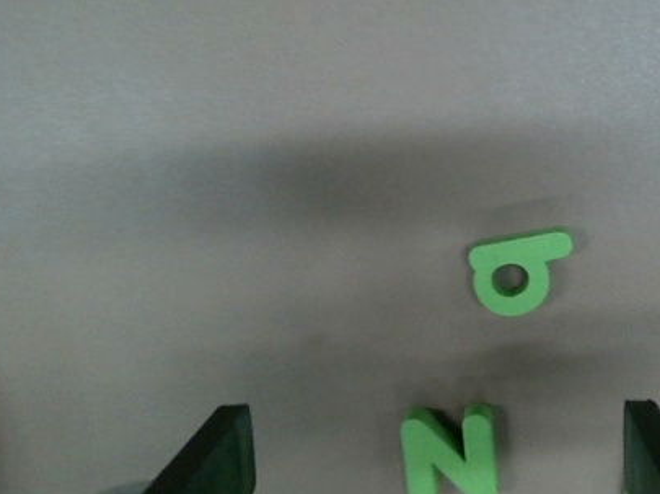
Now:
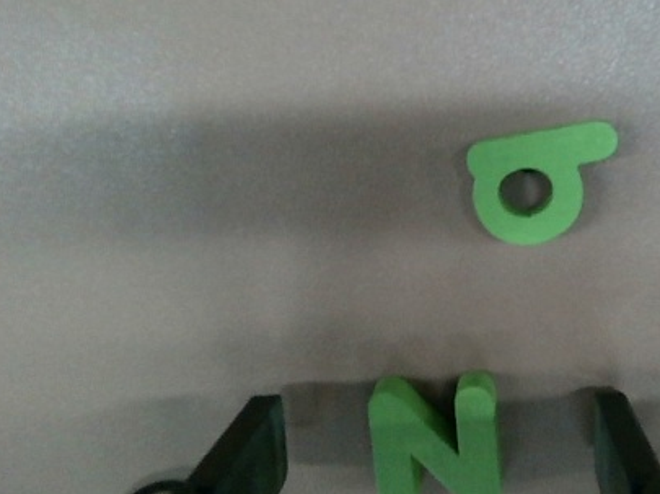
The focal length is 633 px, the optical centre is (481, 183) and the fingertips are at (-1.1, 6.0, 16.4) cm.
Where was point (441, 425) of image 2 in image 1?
[453, 441]
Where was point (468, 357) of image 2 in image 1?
[472, 393]
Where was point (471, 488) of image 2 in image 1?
[475, 487]
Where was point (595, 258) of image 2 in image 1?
[561, 323]
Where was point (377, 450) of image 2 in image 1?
[408, 461]
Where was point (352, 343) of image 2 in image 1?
[387, 383]
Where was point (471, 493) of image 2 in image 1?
[475, 491]
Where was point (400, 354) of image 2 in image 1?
[423, 391]
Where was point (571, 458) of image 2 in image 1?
[548, 466]
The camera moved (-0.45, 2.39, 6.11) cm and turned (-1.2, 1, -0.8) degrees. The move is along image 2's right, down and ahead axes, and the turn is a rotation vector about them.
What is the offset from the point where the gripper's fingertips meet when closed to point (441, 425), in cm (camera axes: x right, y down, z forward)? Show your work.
In image 1: (453, 441)
Lens distortion: small
Corrected for the turn = (453, 441) rotated by (1.2, -1, 0.8) degrees = (439, 425)
Shift in x = 439 - 441 = -2 px, too small to triangulate
Estimated depth ≈ 14.8 cm
Right of the camera = (x - centre x) * depth / focal length = (441 - 481) * 14.8 / 633 = -0.9 cm
Down from the camera = (y - centre y) * depth / focal length = (425 - 183) * 14.8 / 633 = 5.7 cm
From the fingertips = (right, down, depth) - fingertips = (-0.9, 5.7, 14.8) - (-1.1, 6.0, 16.4) = (0.2, -0.3, -1.6) cm
Between the fingers? yes
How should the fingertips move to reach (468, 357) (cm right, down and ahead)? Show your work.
In image 1: (472, 393)
Lens distortion: small
Corrected for the turn = (472, 393) rotated by (1.2, -1, 0.8) degrees = (458, 378)
Shift in y = 378 - 357 = 21 px
Pixels from centre = 378 - 183 = 195 px
Depth = (focal length * move down - pixels from centre * move ahead) / shift = (633 * 2.39 - 195 * 6.11) / 21 = (1512.87 - 1191.45) / 21 = 321.42 / 21 = 15.3 cm
Right of the camera = (x - centre x) * depth / focal length = (468 - 481) * 15.3 / 633 = -0.3 cm
Down from the camera = (y - centre y) * depth / focal length = (357 - 183) * 15.3 / 633 = 4.2 cm
From the fingertips = (right, down, depth) - fingertips = (-0.3, 4.2, 15.3) - (-1.1, 6.0, 16.4) = (0.8, -1.8, -1.1) cm
Between the fingers? no
